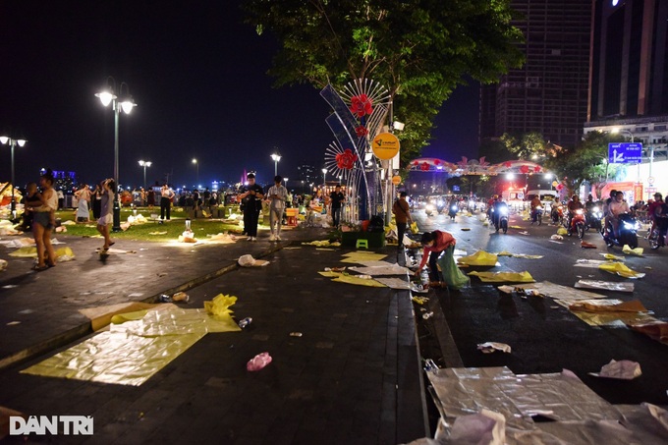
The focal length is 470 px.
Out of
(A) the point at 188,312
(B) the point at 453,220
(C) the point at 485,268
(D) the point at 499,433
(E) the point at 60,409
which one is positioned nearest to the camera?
(D) the point at 499,433

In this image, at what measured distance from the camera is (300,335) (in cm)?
508

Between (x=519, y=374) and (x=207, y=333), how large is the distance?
10.4 feet

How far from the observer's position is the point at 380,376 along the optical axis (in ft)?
12.9

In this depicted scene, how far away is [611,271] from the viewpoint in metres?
10.3

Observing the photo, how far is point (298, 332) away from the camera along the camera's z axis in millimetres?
5195

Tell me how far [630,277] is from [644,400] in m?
6.82

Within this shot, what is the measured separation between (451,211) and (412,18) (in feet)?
64.1

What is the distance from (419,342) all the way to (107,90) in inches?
654

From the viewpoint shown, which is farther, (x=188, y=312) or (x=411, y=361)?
(x=188, y=312)

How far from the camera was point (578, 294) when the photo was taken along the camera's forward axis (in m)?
7.83

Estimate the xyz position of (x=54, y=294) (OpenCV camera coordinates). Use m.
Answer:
(-3.98, 1.02, 6.73)

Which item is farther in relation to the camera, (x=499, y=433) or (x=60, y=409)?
(x=60, y=409)

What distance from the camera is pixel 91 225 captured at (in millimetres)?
20266

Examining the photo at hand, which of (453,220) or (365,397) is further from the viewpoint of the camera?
(453,220)

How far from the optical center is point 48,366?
4062 mm

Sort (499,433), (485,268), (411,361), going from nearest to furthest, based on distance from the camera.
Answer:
(499,433) < (411,361) < (485,268)

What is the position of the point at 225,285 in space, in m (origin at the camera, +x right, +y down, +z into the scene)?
(-1.81, 1.05, 7.88)

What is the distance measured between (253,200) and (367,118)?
5.83 m

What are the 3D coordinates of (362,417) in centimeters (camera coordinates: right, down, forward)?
(20, 132, 320)

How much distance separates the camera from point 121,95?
59.8ft

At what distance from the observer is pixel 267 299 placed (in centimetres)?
687

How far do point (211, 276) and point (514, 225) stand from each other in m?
23.4
